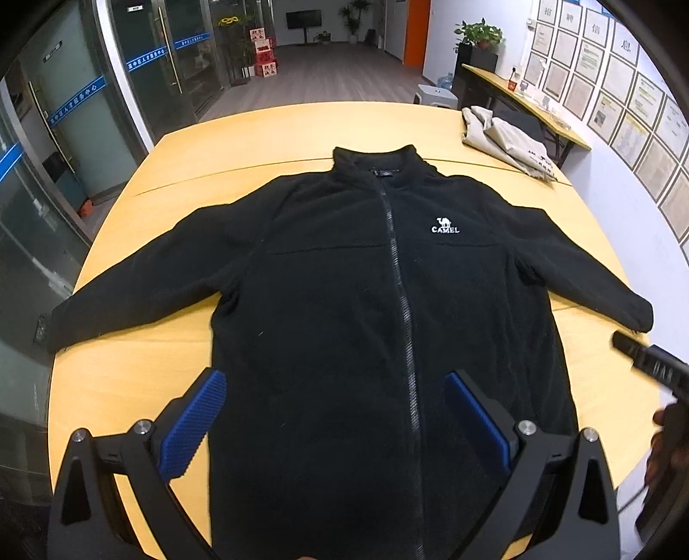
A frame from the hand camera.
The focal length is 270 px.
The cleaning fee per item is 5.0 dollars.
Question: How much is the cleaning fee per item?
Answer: 5.0 dollars

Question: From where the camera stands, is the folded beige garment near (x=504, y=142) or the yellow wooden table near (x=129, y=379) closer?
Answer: yellow wooden table

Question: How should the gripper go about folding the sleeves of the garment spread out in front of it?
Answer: Pinch each cuff and fold inward

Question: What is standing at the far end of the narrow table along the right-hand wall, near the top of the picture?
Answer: A green potted plant

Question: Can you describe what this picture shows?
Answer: A two-jawed gripper is held over a black zip-up jacket laid flat on a yellow table, in a room with glass doors on the left and framed papers on the right wall.

